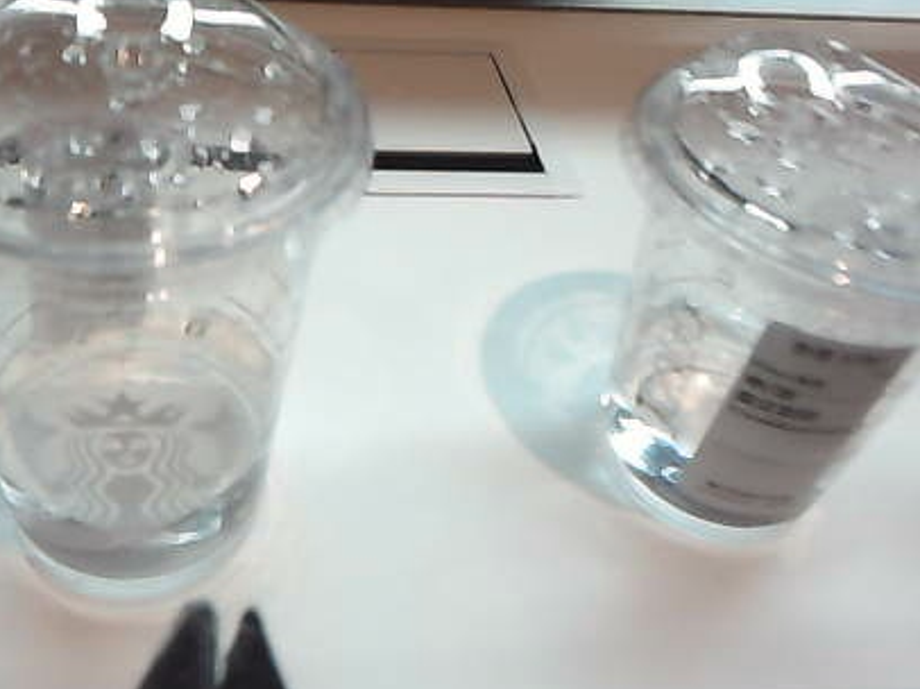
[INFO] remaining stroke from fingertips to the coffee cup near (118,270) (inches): 3.3
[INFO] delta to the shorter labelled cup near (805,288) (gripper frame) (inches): right by 4.3 / down by 1.4 / forward by 4.7
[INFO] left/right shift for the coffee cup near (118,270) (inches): left by 1.0
